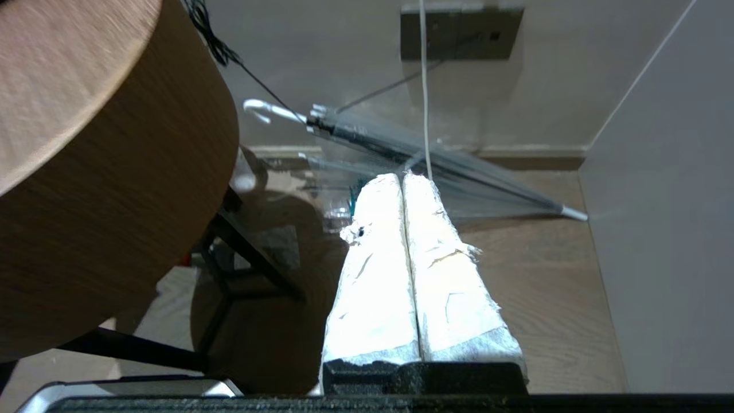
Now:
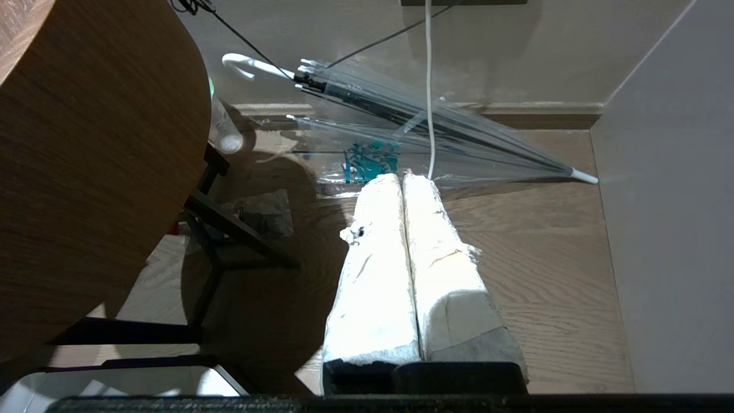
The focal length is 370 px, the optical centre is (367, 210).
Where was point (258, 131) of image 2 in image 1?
[270, 171]
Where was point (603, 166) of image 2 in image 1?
[591, 204]
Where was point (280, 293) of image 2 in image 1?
[286, 323]
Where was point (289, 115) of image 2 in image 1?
[301, 153]
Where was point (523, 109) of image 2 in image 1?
[514, 152]
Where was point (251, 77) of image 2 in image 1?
[268, 121]
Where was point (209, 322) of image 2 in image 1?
[215, 351]
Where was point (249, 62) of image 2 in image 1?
[268, 107]
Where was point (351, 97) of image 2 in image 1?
[356, 138]
